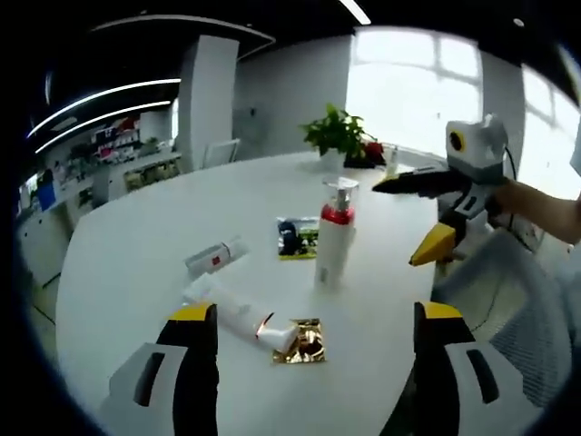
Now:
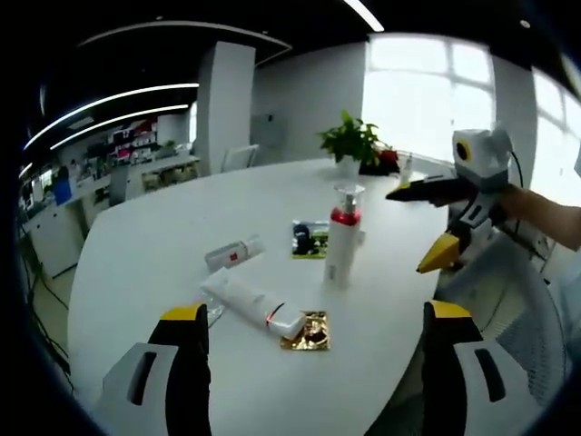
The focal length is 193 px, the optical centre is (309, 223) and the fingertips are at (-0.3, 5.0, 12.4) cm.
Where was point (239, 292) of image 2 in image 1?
[222, 302]
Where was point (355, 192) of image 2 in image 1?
[346, 186]
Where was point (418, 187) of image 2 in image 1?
[406, 179]
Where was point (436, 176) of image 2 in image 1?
[426, 168]
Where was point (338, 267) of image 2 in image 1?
[330, 269]
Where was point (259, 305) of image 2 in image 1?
[245, 317]
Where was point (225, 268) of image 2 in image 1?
[207, 274]
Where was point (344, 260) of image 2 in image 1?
[337, 262]
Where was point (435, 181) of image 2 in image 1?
[425, 172]
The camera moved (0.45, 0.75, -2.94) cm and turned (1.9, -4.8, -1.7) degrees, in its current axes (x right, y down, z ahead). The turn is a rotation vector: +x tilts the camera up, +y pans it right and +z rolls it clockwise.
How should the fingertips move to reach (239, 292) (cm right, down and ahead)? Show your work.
In image 1: (222, 302)
Lens distortion: too large to triangulate
Depth ≈ 25.8 cm
Right of the camera ≈ -10.4 cm
Down from the camera ≈ 10.2 cm
From the fingertips = (right, down, depth) - fingertips = (-10.4, 10.2, 25.8) - (-0.3, 5.0, 12.4) = (-10.1, 5.2, 13.4) cm
Between the fingers? no
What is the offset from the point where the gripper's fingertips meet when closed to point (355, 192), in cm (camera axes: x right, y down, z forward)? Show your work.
In image 1: (346, 186)
Lens distortion: small
Without the rotation = (346, 186) rotated by (-1.9, 4.8, 1.7) degrees = (364, 193)
Shift in x = 364 - 355 = 9 px, too small to triangulate
Depth ≈ 24.7 cm
Right of the camera ≈ 6.0 cm
Down from the camera ≈ -4.2 cm
From the fingertips = (right, down, depth) - fingertips = (6.0, -4.2, 24.7) - (-0.3, 5.0, 12.4) = (6.3, -9.2, 12.3) cm
Between the fingers? no
